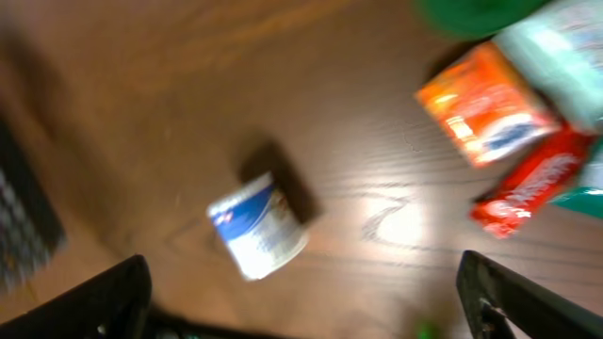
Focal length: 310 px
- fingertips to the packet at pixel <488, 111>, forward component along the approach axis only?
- ~5.2 in
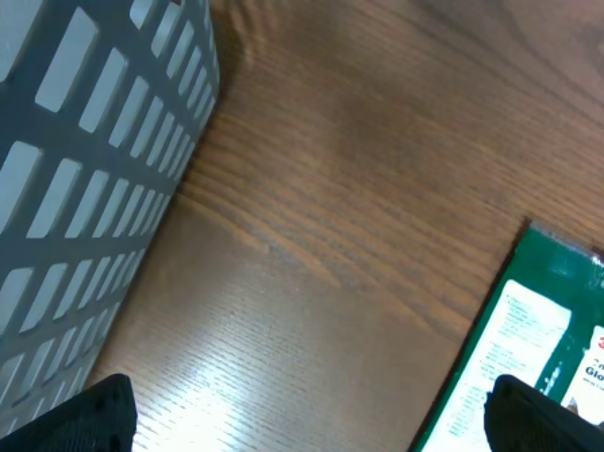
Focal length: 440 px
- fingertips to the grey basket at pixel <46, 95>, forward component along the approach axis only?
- ~1.7 in
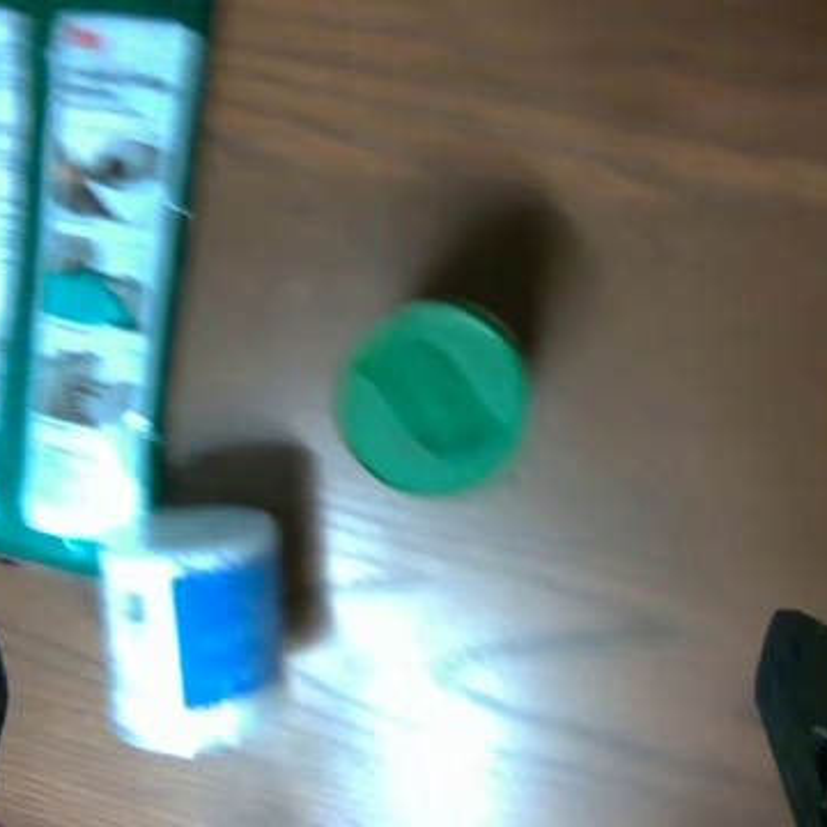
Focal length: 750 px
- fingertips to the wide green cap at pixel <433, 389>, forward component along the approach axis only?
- ~6.3 in
